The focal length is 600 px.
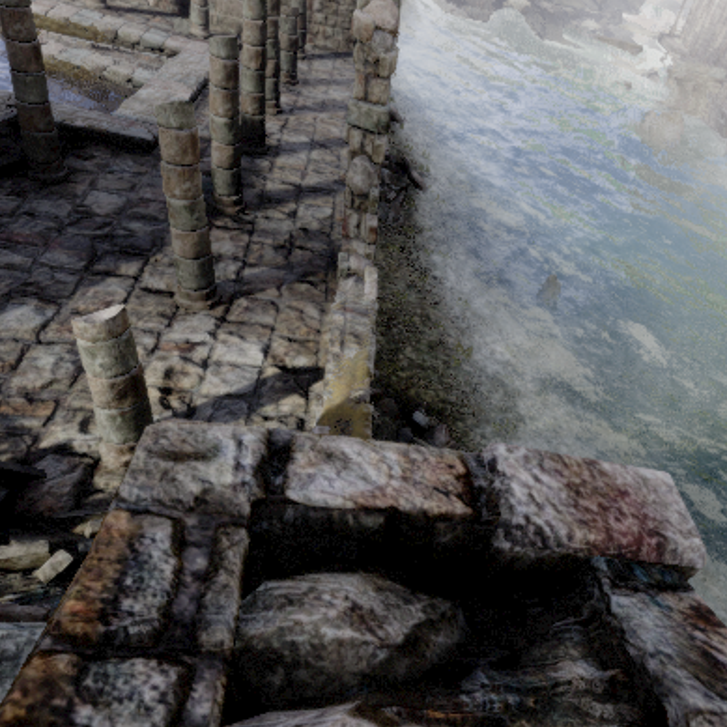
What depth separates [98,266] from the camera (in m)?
11.9

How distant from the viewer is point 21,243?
11996 millimetres

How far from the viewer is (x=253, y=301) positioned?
38.2 ft

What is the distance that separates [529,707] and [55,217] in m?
13.7

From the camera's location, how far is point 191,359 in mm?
10160

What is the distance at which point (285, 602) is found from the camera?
45.0 inches

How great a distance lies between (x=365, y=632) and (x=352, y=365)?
729 cm

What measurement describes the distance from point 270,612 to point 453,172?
27.7 metres

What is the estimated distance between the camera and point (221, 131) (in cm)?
1302

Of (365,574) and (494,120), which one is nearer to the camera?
(365,574)

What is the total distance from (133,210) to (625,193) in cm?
2568

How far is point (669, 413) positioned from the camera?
16.2 m

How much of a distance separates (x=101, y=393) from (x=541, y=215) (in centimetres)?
2269

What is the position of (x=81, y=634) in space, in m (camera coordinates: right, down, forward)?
(-0.41, 0.41, 0.93)

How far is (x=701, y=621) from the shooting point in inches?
45.4

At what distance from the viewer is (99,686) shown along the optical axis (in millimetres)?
848

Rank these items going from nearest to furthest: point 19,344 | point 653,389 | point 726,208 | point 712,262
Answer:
point 19,344 → point 653,389 → point 712,262 → point 726,208

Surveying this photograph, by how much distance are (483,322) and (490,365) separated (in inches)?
84.9

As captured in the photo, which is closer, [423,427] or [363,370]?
[363,370]

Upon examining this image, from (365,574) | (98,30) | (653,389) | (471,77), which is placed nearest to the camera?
(365,574)

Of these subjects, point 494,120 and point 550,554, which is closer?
point 550,554

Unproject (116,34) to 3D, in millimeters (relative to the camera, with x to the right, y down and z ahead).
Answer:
(-7644, -10390, 22008)

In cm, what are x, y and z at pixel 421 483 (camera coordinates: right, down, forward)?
(14, 29, 139)
